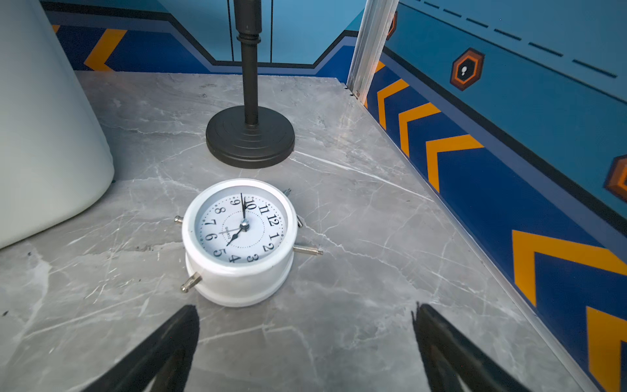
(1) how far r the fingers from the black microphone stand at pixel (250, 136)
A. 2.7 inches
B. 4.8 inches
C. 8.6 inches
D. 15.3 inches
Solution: C
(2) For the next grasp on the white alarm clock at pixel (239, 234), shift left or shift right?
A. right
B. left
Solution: B
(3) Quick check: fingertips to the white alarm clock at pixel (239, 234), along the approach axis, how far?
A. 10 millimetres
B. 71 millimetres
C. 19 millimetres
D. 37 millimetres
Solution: B
